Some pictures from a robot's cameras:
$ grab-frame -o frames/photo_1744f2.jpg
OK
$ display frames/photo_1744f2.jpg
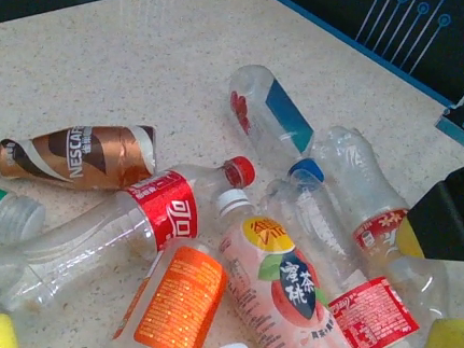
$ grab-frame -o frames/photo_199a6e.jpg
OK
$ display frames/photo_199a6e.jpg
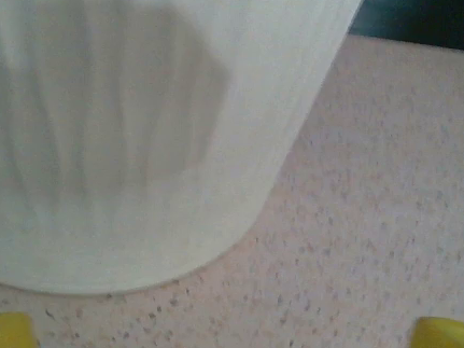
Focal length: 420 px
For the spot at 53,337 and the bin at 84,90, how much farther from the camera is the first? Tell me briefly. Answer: Just about 2.3 inches.
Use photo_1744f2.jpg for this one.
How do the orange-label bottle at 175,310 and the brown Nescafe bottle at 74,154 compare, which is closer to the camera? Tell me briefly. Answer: It's the orange-label bottle.
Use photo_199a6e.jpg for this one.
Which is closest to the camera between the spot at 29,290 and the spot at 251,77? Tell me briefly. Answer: The spot at 251,77 is in front.
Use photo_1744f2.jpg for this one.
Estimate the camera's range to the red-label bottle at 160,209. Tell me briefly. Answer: About 12.6 inches.
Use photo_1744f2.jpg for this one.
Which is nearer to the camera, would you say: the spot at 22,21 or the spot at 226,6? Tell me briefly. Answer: I'd say the spot at 22,21.
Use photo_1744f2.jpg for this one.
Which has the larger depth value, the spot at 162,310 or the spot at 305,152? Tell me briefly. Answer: Farther: the spot at 305,152
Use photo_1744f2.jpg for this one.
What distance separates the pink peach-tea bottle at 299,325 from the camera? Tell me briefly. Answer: Somewhere near 11.3 inches.
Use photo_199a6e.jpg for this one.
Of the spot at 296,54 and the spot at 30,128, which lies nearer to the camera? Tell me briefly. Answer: The spot at 30,128 is closest.
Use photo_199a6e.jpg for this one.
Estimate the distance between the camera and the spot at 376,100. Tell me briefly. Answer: Somewhere near 15.4 inches.
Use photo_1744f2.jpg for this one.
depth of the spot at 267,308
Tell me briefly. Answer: 11.6 inches, roughly.
